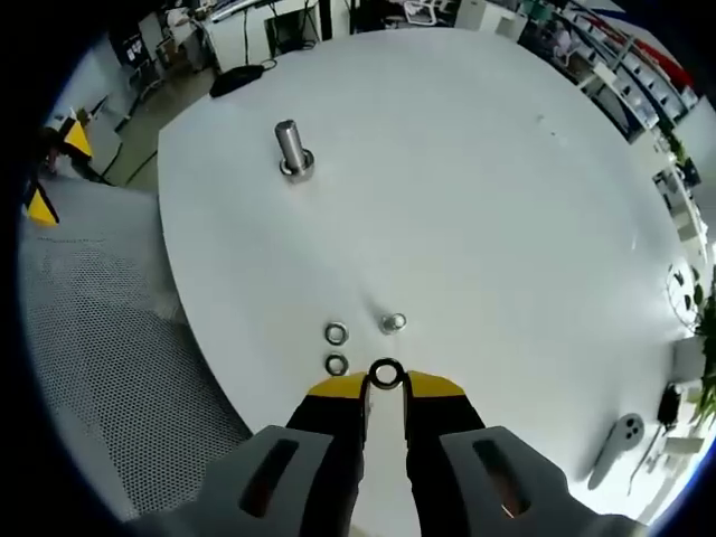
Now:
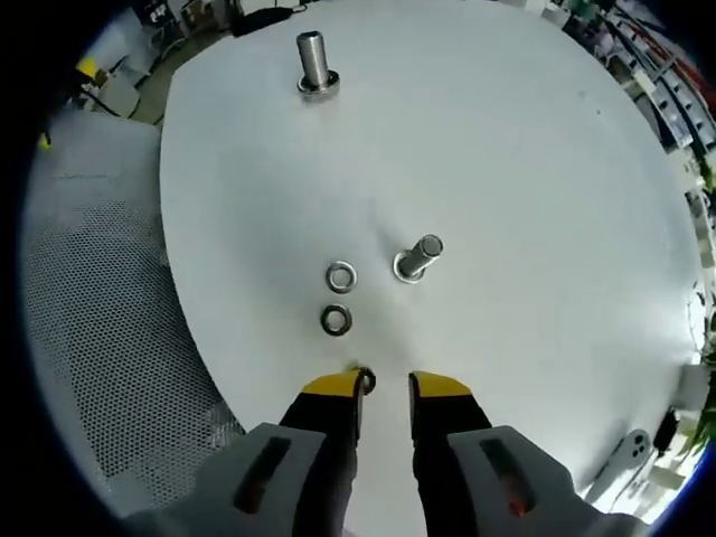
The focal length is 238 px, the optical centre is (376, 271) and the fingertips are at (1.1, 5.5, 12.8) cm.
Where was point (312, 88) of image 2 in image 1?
[293, 171]
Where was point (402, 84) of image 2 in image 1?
[369, 154]
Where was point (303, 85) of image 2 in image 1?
[285, 168]
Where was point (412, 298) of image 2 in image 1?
[395, 343]
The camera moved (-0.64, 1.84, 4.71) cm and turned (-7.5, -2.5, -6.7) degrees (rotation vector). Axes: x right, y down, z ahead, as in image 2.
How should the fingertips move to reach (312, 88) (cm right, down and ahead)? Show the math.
Match in image 1: (293, 171)
Lens distortion: too large to triangulate
Estimated depth: about 14.9 cm
Right of the camera: about -5.3 cm
Down from the camera: about -15.1 cm
Offset = (right, down, depth) - fingertips = (-5.3, -15.1, 14.9) - (1.1, 5.5, 12.8) = (-6.4, -20.6, 2.1) cm
Between the fingers? no
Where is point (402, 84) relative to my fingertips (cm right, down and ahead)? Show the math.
Match in image 1: (369, 154)
Lens distortion: too large to triangulate
Estimated depth: about 17.3 cm
Right of the camera: about 2.4 cm
Down from the camera: about -17.7 cm
Offset = (right, down, depth) - fingertips = (2.4, -17.7, 17.3) - (1.1, 5.5, 12.8) = (1.3, -23.2, 4.5) cm
Between the fingers? no
